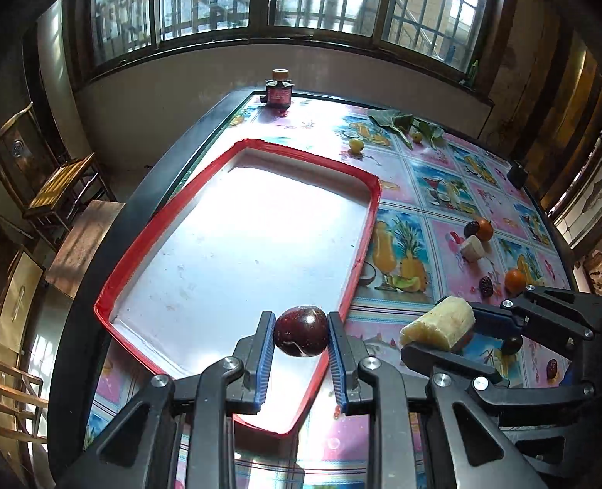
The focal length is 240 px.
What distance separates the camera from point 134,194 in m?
0.264

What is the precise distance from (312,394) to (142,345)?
5.92 inches

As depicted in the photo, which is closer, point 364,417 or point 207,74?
point 364,417

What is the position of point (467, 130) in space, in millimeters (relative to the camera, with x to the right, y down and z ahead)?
(1011, -713, 1058)

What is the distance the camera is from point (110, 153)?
1236 mm

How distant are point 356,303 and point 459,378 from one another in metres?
0.130

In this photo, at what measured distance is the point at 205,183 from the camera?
26.6 cm

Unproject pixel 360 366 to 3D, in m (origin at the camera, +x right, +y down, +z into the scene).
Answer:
(0.021, 0.043, 0.074)

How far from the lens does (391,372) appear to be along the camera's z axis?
2.72 inches

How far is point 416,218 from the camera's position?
11.14 inches

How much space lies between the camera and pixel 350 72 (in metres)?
0.928

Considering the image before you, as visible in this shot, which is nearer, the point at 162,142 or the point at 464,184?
the point at 464,184

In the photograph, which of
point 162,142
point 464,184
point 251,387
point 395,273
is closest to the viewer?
point 251,387

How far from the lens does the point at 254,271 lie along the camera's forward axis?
0.215 meters

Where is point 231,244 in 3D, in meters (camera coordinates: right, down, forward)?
(-0.069, 0.000, 0.231)

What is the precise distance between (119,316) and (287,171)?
0.264 metres

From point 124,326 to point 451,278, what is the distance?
13.61 inches

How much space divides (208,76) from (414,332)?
1360mm

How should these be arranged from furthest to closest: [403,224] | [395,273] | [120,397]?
[403,224], [395,273], [120,397]

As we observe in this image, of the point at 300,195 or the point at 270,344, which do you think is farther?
the point at 300,195

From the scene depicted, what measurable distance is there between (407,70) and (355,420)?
1.342 meters

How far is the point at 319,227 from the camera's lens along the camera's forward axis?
0.834 feet

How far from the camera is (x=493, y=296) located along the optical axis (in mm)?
222
